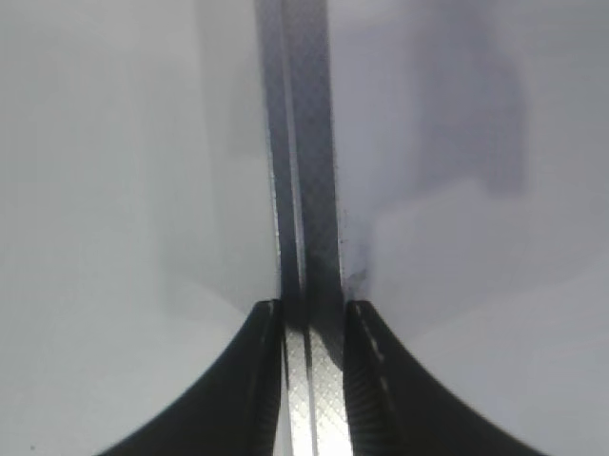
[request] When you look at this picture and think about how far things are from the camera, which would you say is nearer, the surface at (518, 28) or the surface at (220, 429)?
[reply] The surface at (220, 429).
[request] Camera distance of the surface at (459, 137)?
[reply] 0.12 m.
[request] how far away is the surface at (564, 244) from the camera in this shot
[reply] 0.12 m.
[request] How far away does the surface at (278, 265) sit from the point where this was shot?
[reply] 0.12 m.
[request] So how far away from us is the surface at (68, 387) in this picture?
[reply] 0.13 m.
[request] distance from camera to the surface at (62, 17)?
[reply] 0.11 m.
